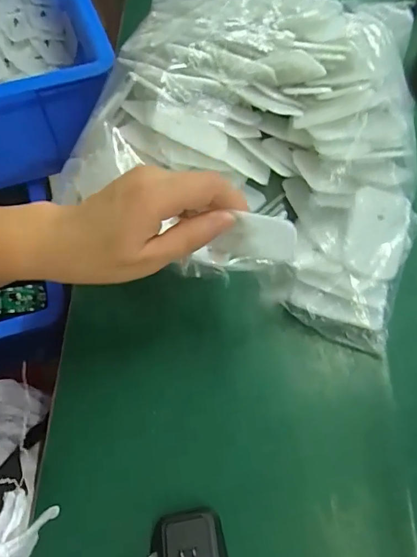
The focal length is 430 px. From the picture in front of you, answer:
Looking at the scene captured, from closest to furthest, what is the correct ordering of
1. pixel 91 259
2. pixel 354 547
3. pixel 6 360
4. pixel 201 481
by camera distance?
pixel 91 259 → pixel 354 547 → pixel 201 481 → pixel 6 360

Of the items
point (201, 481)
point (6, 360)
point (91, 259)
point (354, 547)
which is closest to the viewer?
point (91, 259)

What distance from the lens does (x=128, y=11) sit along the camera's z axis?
27.02 inches

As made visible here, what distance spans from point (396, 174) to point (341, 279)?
93mm

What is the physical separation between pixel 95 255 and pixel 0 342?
0.959ft

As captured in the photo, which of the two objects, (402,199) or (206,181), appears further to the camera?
(402,199)

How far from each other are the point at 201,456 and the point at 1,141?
0.395 metres

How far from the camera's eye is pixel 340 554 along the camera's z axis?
282 mm

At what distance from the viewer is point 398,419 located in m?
0.306

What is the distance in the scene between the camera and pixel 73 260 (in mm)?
245

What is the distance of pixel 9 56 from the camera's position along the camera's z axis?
55.2cm

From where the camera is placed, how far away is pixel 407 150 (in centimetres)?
34.2

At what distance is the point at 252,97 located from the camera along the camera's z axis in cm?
37.8

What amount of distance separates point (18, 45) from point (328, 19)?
409 mm

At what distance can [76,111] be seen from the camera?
0.472m

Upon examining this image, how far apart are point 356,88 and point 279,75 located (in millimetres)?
66

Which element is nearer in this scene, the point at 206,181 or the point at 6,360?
the point at 206,181

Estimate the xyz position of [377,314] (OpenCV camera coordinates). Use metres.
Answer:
(0.123, 0.026, 0.316)

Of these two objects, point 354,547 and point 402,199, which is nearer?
point 354,547

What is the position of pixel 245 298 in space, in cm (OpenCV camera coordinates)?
(2.8, 1.5, 32.5)

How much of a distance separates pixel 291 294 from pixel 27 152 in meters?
0.367

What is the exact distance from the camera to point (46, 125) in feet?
1.574

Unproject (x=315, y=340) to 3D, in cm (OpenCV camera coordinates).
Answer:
(8.0, 4.6, 32.3)
